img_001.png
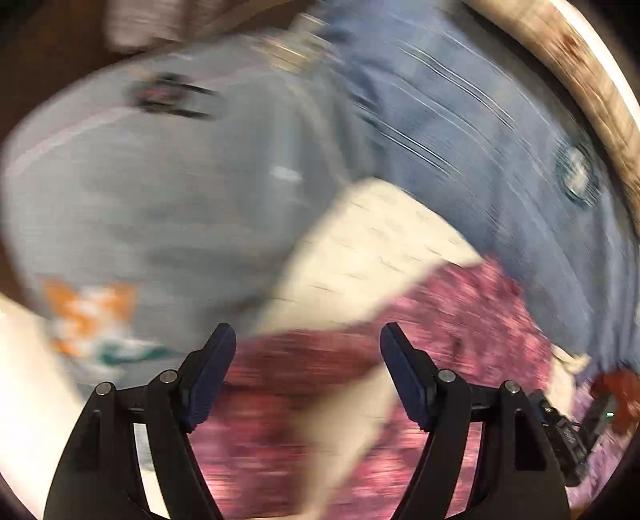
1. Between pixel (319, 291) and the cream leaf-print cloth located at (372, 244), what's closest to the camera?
pixel (319, 291)
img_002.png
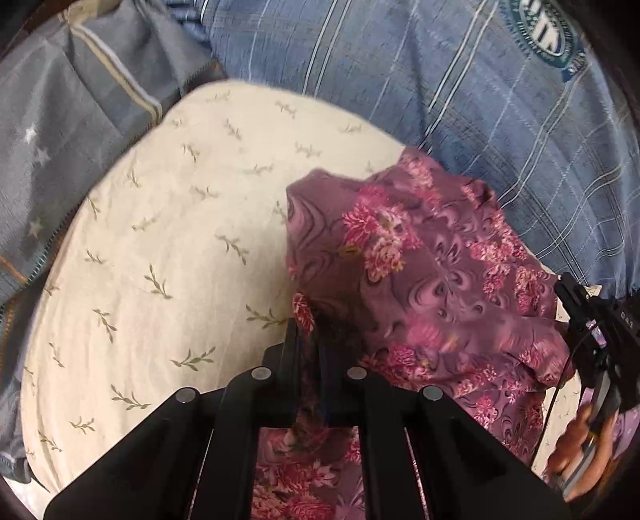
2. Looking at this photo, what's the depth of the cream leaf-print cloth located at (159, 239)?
14.9 cm
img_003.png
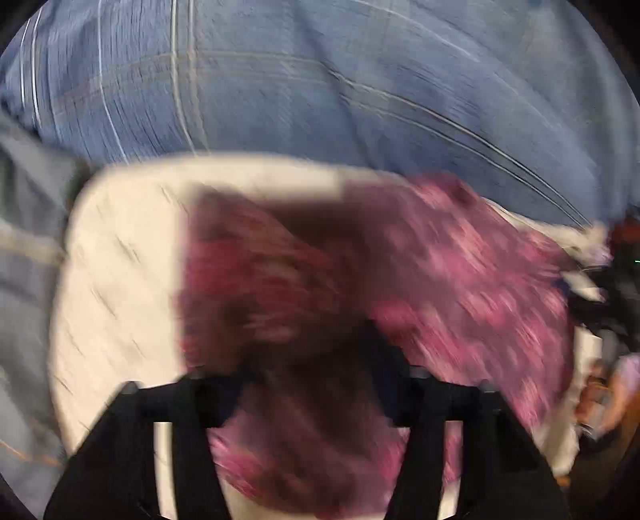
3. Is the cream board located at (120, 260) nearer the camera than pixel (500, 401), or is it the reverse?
pixel (500, 401)
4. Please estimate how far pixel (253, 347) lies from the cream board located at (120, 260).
12.2 cm
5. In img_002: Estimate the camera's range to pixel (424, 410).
6.2 cm
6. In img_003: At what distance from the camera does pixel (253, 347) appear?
13.5 cm
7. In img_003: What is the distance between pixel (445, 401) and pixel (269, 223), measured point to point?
15.0 cm
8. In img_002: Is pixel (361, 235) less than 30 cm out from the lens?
yes
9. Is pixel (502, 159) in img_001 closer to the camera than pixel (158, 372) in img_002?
no
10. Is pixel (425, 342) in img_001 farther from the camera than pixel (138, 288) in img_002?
yes
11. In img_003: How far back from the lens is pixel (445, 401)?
5.7 cm
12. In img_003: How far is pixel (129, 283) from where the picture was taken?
14.1 cm
